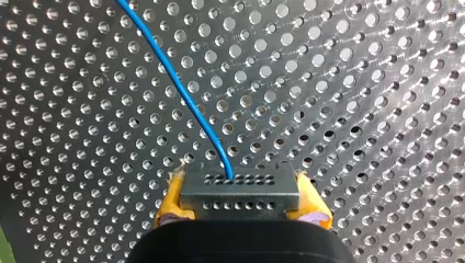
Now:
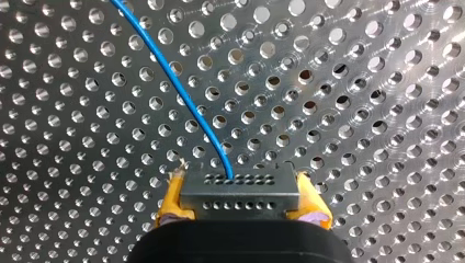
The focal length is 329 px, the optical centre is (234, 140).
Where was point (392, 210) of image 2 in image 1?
[399, 221]
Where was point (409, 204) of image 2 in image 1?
[414, 215]
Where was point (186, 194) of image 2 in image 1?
on the gripper
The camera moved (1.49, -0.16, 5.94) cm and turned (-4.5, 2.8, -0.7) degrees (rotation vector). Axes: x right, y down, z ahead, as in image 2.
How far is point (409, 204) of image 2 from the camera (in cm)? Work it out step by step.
Match in image 1: (414, 215)
Lens distortion: small
Corrected for the turn = (414, 215) rotated by (4.5, -2.8, 0.7) degrees = (390, 189)
Shift in x = 390 - 409 = -19 px
Pixels from centre = 390 - 234 = 156 px
Depth = (focal length * move right - pixels from centre * move ahead) / shift = (329 * 1.49 - 156 * 5.94) / (-19) = (490.21 - 926.64) / (-19) = -436.43 / (-19) = 23.0 cm
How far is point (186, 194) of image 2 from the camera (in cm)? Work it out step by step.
Match in image 1: it moves with the camera, so can't triangulate
Depth by eye: about 11.4 cm
